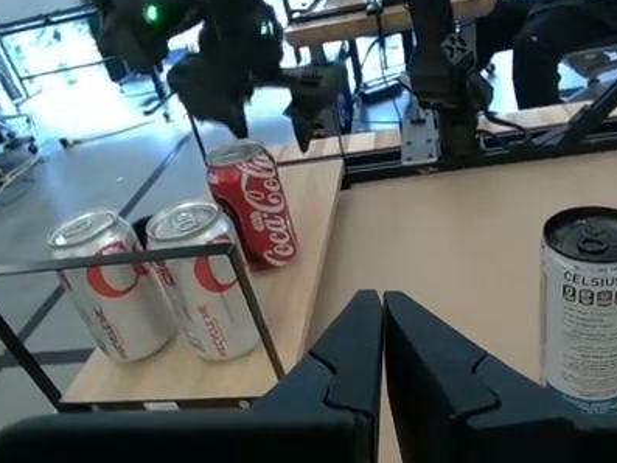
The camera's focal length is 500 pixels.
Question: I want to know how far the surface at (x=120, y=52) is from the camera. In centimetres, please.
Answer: Approx. 38.6 cm

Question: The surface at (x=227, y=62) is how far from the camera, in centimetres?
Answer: Approx. 42.0 cm

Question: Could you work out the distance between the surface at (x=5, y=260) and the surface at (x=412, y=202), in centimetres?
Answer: Approx. 260.4 cm

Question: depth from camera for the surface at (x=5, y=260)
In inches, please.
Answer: Approx. 103.5 in

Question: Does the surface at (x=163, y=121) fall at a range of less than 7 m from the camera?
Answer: Yes

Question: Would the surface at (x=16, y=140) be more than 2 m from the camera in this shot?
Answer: Yes

